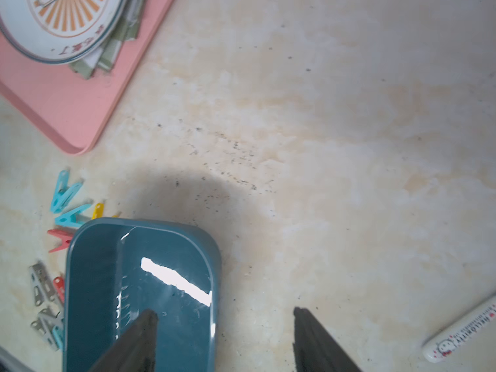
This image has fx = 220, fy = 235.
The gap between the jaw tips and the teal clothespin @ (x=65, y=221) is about 30.8cm.
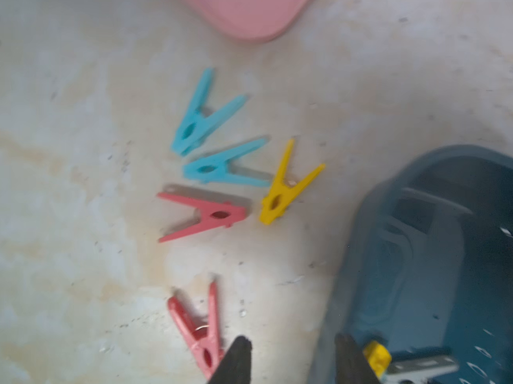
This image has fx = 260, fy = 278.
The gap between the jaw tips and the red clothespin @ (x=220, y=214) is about 9.7cm.
